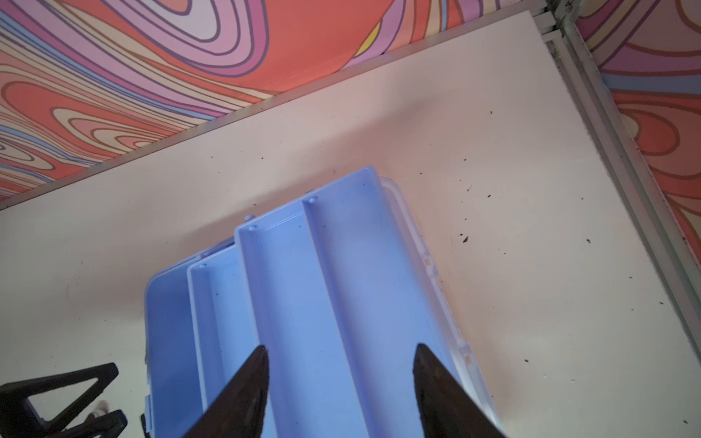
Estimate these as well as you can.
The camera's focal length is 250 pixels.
### how far apart the spot at (119,282) and the spot at (549,62)
Report lengths in m. Roughly is fine.
Somewhere around 0.68 m.

### how far apart the spot at (616,158) and the spot at (498,107)
Report lengths in m. Roughly is fine.
Somewhere around 0.13 m.

### how far apart the spot at (171,259) and the spot at (617,102)
Report lengths in m. Roughly is fine.
Somewhere around 0.64 m.

### From the camera, how far is the spot at (549,62)? Report lengths in m. Roughly is fine.
It's about 0.29 m away.

### is the spot at (498,107) behind the spot at (171,259) depth-wise
(yes/no)
no

